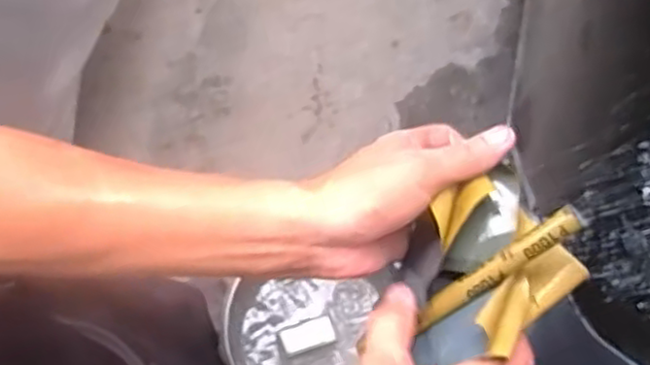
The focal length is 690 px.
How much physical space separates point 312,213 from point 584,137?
0.50 m

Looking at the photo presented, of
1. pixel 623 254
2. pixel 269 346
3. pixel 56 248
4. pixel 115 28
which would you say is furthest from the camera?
pixel 115 28

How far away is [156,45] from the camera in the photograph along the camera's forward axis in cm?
151.7

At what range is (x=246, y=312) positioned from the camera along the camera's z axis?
4.012 ft

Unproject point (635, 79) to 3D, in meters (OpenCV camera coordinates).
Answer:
(0.304, -0.101, 0.699)

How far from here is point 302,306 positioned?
4.022 ft

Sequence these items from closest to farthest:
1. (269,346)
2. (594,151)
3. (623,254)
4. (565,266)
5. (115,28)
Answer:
(565,266) → (623,254) → (594,151) → (269,346) → (115,28)

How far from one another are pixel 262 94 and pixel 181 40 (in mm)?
224

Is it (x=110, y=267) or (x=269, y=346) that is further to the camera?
(x=269, y=346)

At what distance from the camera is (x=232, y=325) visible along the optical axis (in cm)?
122.4

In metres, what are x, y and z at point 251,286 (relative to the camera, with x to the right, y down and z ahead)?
(-0.132, 0.187, 1.230)

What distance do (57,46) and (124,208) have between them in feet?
2.49

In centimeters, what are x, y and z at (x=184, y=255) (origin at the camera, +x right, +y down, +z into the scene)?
(-7.9, 4.1, 38.5)

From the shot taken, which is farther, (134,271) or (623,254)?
(623,254)

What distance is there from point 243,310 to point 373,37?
69.7cm

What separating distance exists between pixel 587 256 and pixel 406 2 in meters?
1.02

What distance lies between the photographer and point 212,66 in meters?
1.51

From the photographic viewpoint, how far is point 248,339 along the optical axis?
1.22m

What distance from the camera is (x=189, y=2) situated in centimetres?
155.7

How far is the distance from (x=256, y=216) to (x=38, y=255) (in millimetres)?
121

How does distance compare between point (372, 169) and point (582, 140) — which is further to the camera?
point (582, 140)

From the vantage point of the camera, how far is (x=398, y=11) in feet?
5.18

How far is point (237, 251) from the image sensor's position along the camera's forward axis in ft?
1.27
